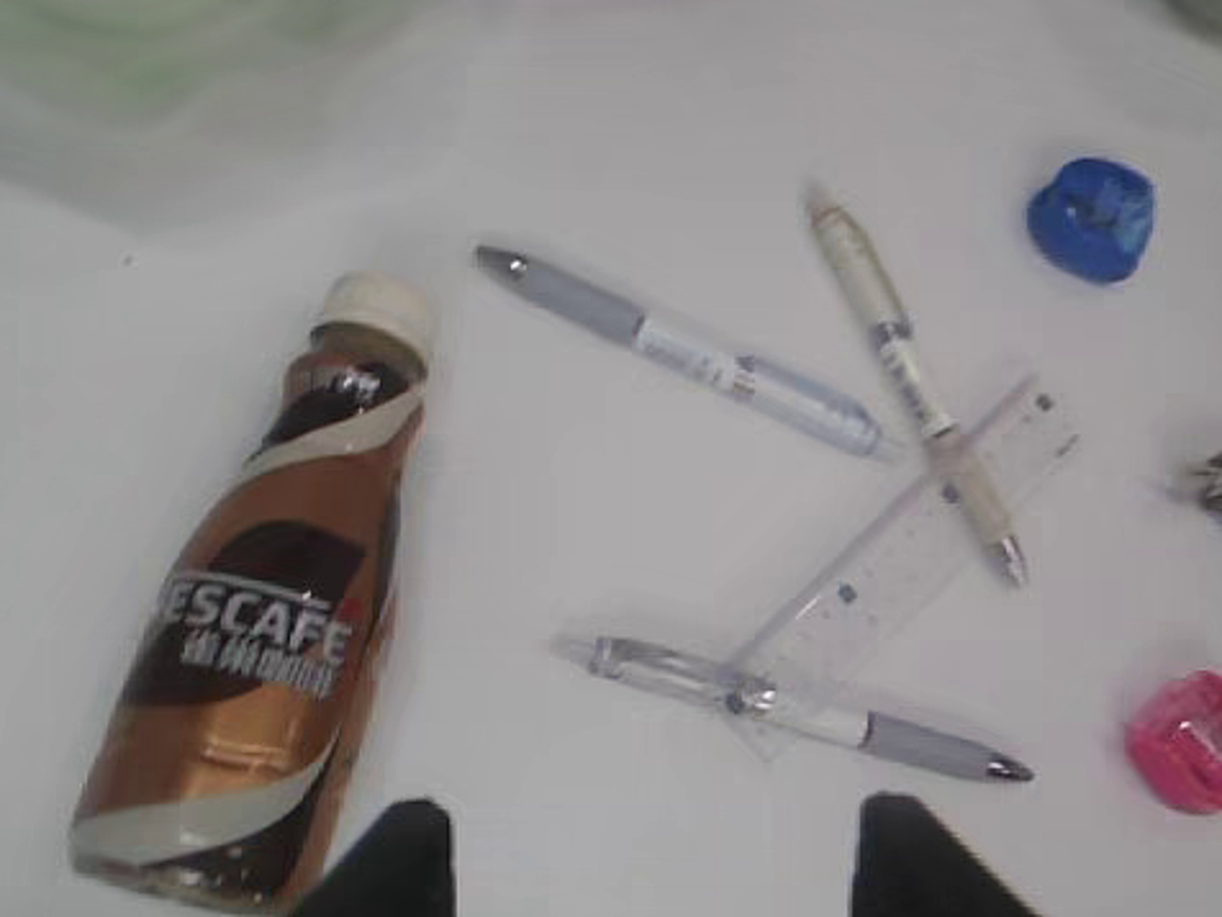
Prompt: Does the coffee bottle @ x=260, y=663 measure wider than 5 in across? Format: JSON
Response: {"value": false}

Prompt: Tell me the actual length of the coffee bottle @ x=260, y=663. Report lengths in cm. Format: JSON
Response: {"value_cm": 16.6}

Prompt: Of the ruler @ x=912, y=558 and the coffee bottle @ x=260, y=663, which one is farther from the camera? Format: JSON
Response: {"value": "ruler"}

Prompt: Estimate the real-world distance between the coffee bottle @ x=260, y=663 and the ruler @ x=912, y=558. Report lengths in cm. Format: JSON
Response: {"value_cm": 19.9}

